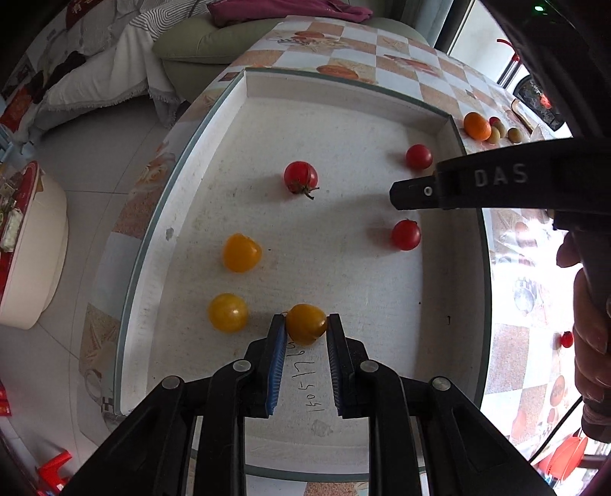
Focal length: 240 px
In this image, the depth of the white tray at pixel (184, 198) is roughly 142 millimetres.
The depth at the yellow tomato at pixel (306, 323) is 112 millimetres.
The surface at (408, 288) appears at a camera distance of 145 millimetres.
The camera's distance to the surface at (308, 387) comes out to 123 millimetres.
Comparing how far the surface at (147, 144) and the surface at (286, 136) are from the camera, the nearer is the surface at (286, 136).
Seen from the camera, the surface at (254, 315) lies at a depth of 133 millimetres.
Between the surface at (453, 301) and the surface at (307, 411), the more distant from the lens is the surface at (453, 301).
